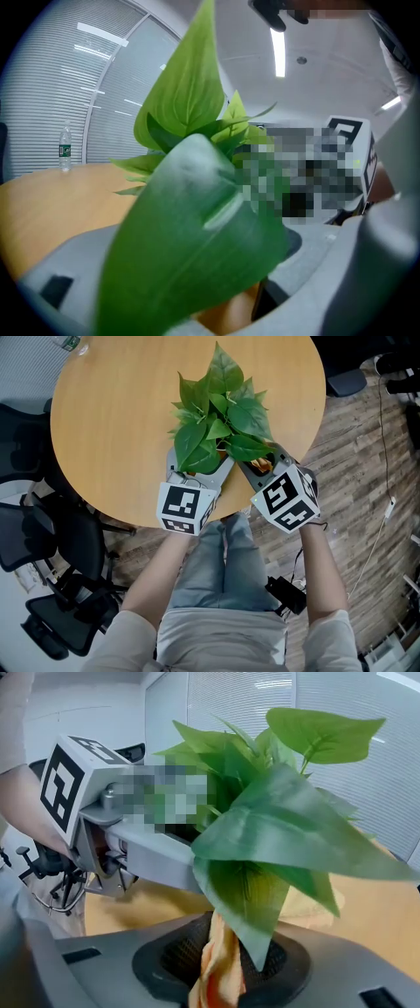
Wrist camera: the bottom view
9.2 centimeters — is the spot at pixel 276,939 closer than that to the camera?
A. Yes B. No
A. Yes
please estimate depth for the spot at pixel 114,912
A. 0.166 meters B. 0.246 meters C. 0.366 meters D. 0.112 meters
A. 0.166 meters
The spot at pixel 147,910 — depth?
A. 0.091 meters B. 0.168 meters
B. 0.168 meters
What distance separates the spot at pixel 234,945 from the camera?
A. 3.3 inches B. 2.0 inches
A. 3.3 inches
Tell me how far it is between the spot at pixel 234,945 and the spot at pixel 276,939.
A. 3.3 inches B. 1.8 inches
B. 1.8 inches
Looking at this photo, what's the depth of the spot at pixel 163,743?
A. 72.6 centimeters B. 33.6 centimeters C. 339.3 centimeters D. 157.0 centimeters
D. 157.0 centimeters
